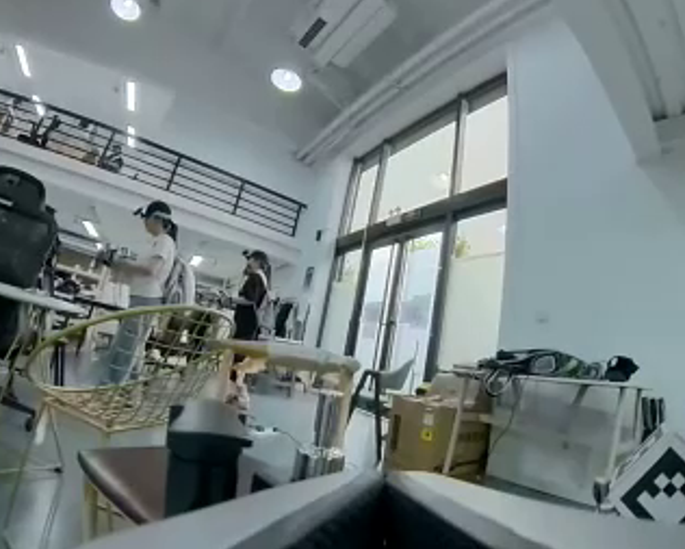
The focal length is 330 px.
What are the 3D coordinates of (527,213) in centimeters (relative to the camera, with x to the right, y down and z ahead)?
(156.4, -54.3, 249.9)

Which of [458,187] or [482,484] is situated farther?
[458,187]

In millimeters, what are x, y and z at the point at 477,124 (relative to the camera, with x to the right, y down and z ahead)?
(1694, -1955, 3793)

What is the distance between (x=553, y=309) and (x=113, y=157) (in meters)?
6.587

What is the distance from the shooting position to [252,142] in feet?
20.279

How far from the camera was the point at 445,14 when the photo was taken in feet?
11.828

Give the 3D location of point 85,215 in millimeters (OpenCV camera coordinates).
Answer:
(-4648, -1110, 5181)

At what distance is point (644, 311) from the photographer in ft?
5.083

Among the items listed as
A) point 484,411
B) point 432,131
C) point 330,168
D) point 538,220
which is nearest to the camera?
point 484,411

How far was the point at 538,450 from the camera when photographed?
5.546 ft

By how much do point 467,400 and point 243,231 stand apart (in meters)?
5.005

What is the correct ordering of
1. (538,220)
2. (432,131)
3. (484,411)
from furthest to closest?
1. (432,131)
2. (538,220)
3. (484,411)

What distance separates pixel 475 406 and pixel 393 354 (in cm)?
185.9

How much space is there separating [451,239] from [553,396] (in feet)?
7.265

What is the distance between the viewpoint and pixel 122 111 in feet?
16.503

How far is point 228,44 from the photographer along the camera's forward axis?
4970 millimetres

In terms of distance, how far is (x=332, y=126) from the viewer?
5.645 m

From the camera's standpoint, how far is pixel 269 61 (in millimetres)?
5196

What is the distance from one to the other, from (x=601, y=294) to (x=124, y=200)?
625.9cm

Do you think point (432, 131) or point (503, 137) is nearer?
point (503, 137)

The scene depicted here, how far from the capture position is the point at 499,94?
11.790ft

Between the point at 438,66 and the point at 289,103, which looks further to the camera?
the point at 289,103

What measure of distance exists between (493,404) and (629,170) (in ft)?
6.639
